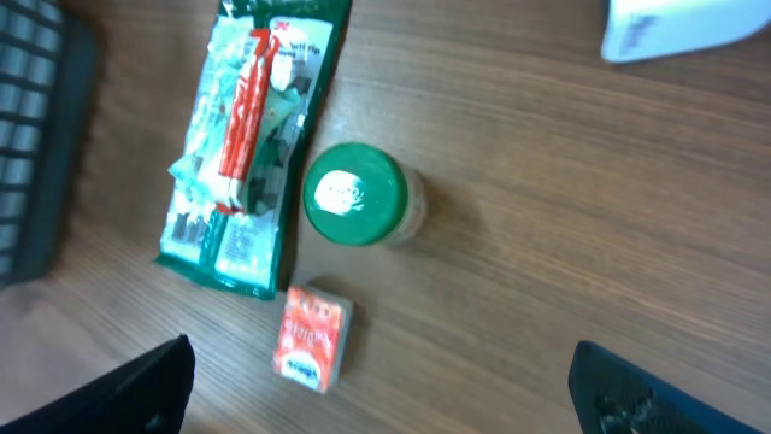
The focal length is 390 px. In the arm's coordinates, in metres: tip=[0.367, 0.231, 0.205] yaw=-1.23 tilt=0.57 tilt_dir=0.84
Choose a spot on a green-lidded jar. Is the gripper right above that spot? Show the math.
Green-lidded jar: at (365, 204)
Spot straight below the gripper: (465, 278)
Error right in the picture ≈ -0.052 m
Error up in the picture ≈ 0.051 m
Picture right, in the arm's axes = (cos(yaw), sin(yaw)) = (cos(-1.23), sin(-1.23)) = (0.334, -0.942)
Picture up, in the arm's axes = (-sin(yaw), cos(yaw)) = (0.942, 0.334)
Move = error right * picture right + error up * picture up = -0.052 * (0.334, -0.942) + 0.051 * (0.942, 0.334) = (0.031, 0.066) m
Target = tip + move = (0.367, 0.231) + (0.031, 0.066) = (0.398, 0.297) m
Length of the move = sqrt(0.031^2 + 0.066^2) = 0.073 m
Lined up (within 0.02 m)? 0.073 >= 0.02, so no
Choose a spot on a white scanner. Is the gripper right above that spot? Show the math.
White scanner: at (657, 28)
Spot straight below the gripper: (465, 278)
Error right in the picture ≈ 0.120 m
Error up in the picture ≈ 0.158 m
Picture right, in the arm's axes = (cos(yaw), sin(yaw)) = (cos(-1.23), sin(-1.23)) = (0.334, -0.942)
Picture up, in the arm's axes = (-sin(yaw), cos(yaw)) = (0.942, 0.334)
Move = error right * picture right + error up * picture up = 0.120 * (0.334, -0.942) + 0.158 * (0.942, 0.334) = (0.189, -0.060) m
Target = tip + move = (0.367, 0.231) + (0.189, -0.060) = (0.556, 0.171) m
Length of the move = sqrt(0.189^2 + (-0.060)^2) = 0.198 m
Lined up (within 0.02 m)? 0.198 >= 0.02, so no
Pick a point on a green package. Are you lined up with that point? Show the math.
Green package: at (223, 248)
Spot straight below the gripper: (465, 278)
Error right in the picture ≈ -0.217 m
Error up in the picture ≈ 0.021 m
Picture right, in the arm's axes = (cos(yaw), sin(yaw)) = (cos(-1.23), sin(-1.23)) = (0.334, -0.942)
Picture up, in the arm's axes = (-sin(yaw), cos(yaw)) = (0.942, 0.334)
Move = error right * picture right + error up * picture up = -0.217 * (0.334, -0.942) + 0.021 * (0.942, 0.334) = (-0.053, 0.211) m
Target = tip + move = (0.367, 0.231) + (-0.053, 0.211) = (0.314, 0.442) m
Length of the move = sqrt((-0.053)^2 + 0.211^2) = 0.218 m
Lined up (within 0.02 m)? 0.218 >= 0.02, so no
